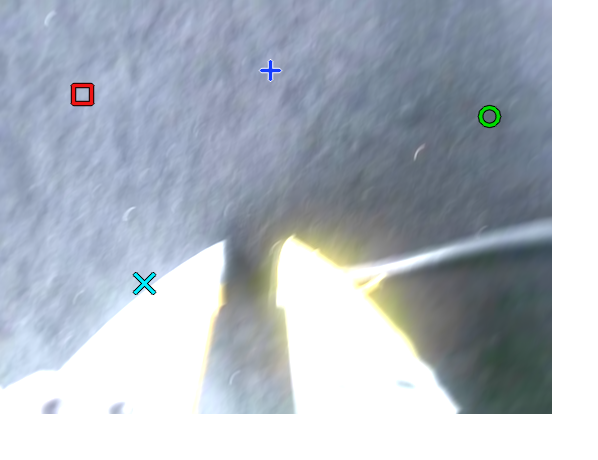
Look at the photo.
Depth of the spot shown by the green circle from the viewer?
116 millimetres.
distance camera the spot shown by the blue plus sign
116 millimetres.
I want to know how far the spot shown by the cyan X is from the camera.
124 millimetres.
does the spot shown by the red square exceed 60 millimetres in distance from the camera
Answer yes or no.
Yes.
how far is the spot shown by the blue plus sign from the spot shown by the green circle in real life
66 millimetres.
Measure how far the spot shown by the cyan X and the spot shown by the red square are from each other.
60 millimetres.
